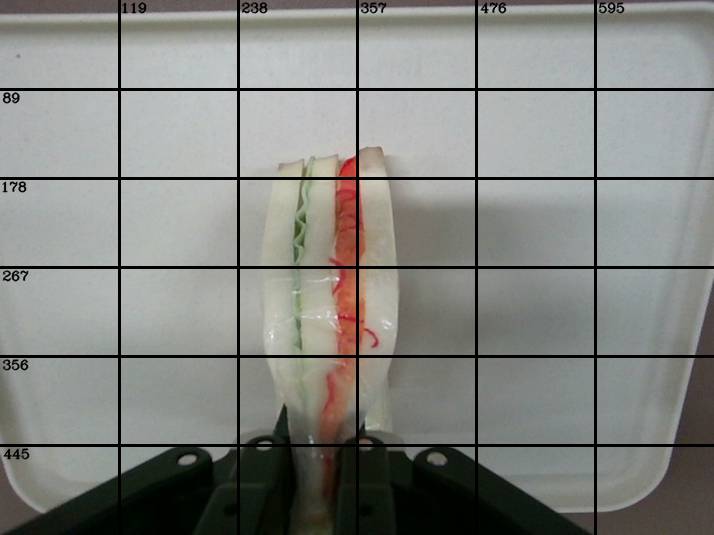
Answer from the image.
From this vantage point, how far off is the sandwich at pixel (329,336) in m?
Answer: 0.135
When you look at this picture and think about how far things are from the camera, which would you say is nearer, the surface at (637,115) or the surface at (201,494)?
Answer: surface at (201,494)
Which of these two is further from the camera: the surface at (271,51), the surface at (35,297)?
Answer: surface at (35,297)
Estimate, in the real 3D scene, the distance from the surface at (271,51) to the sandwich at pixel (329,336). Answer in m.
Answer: 0.134
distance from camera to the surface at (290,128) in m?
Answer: 0.200
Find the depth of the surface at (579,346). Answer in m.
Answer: 0.234
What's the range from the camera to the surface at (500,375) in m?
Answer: 0.240
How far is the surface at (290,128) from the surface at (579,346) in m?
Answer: 0.188
